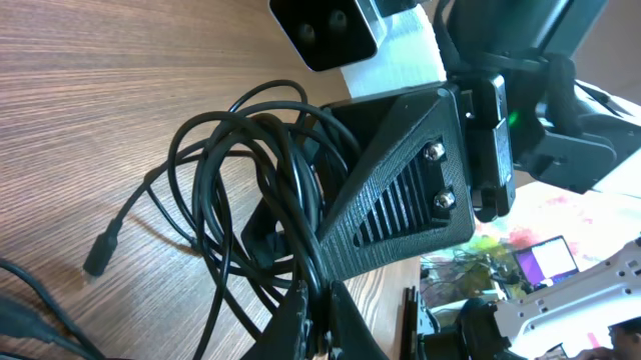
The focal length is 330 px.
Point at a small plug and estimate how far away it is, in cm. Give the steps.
Location: (105, 244)
Endpoints: (87, 281), (117, 221)
Apparent size = sqrt((117 - 87)^2 + (281 - 221)^2) = 67 px
Physical size: about 4.1 cm
Distance from the camera = focal length * physical size / apparent size = 330 * 4.1 / 67 = 20.2 cm
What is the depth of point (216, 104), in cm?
36.7
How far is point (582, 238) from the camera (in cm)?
214.1
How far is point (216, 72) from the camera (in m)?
0.393
